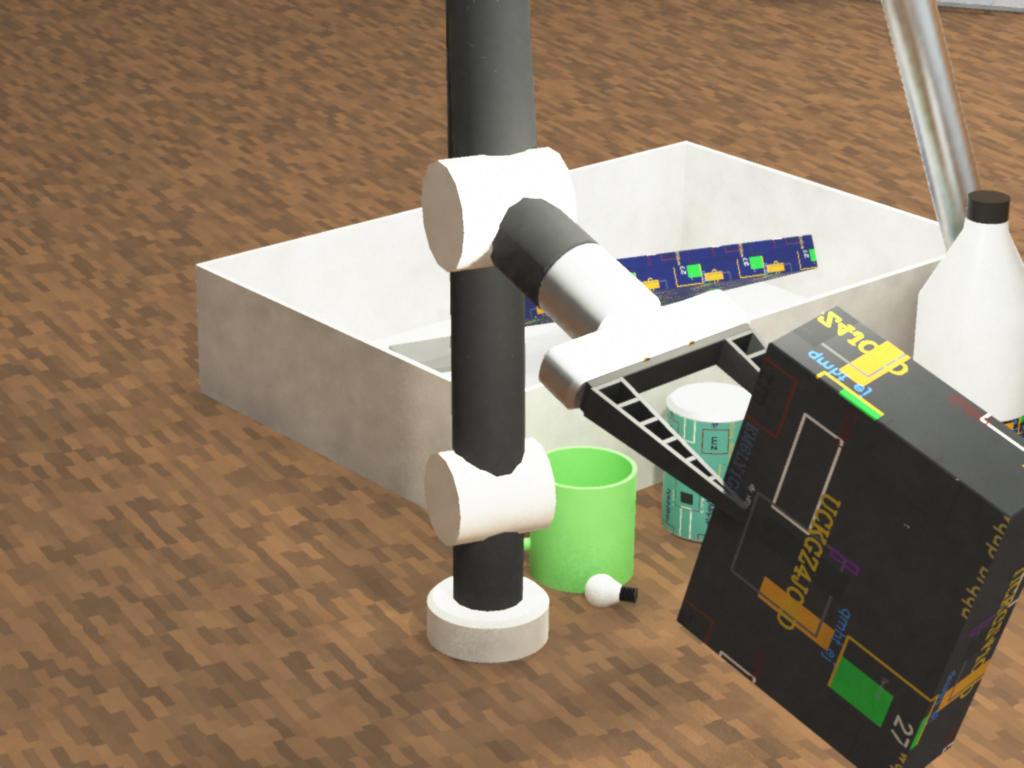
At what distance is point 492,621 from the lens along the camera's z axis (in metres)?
1.79

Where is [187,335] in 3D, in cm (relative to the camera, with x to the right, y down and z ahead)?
(-30.5, -4.6, 239.8)

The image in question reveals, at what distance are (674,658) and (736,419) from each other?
223mm

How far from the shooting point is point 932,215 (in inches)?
108.78

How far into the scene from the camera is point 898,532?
4.252 ft

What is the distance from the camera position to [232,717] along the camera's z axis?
5.691ft

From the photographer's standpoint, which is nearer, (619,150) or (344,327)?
(344,327)

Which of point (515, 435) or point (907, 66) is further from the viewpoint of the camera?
point (907, 66)

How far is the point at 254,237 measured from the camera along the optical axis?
2.66 m

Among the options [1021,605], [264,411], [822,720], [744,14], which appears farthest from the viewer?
[744,14]

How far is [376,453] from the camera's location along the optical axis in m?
2.08

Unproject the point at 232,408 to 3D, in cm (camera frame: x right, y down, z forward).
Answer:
(-24.5, 2.1, 223.6)

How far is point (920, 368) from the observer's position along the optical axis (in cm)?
131.8

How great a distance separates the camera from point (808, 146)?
2995 millimetres

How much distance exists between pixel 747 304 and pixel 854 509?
1.19m

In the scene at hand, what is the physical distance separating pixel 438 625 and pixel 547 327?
0.66 meters

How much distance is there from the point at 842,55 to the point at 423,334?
46.39 inches
